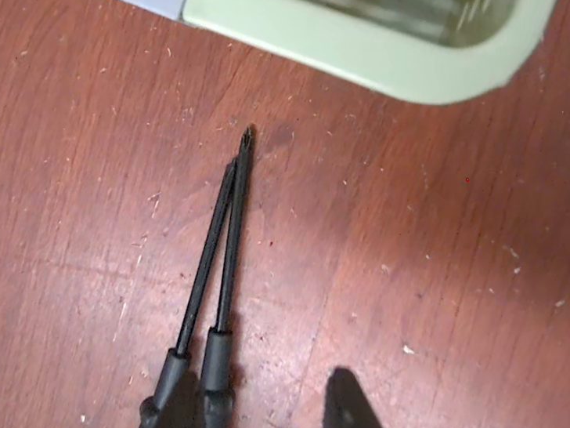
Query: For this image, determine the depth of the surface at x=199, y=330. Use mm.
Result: Its depth is about 199 millimetres.
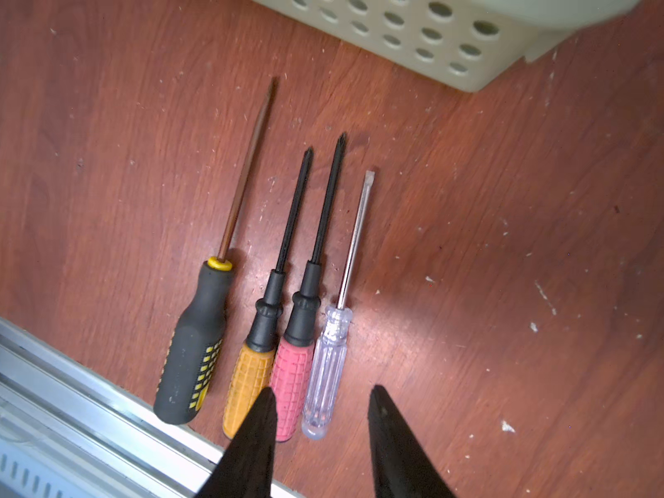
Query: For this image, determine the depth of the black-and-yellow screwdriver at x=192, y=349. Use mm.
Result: Its depth is about 155 millimetres.
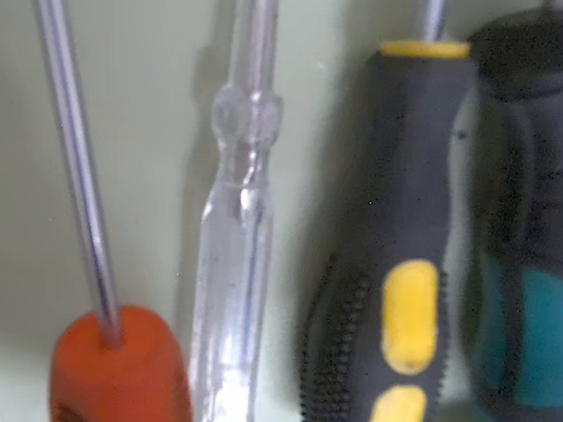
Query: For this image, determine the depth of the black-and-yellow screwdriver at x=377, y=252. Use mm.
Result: Its depth is about 109 millimetres.
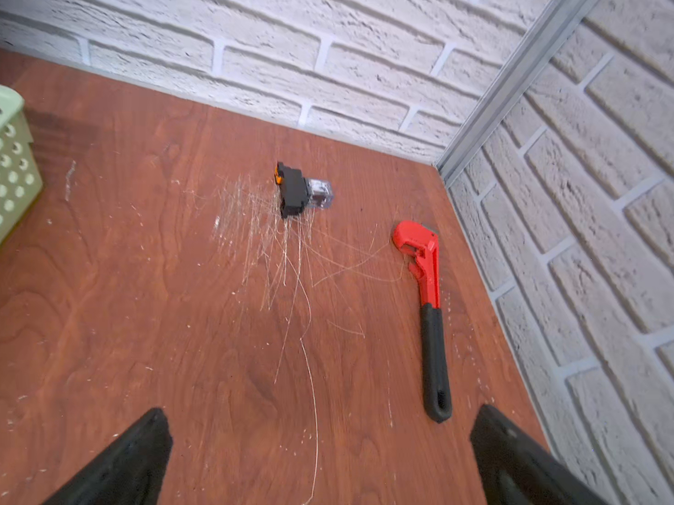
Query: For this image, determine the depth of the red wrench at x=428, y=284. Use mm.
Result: Its depth is about 369 millimetres.
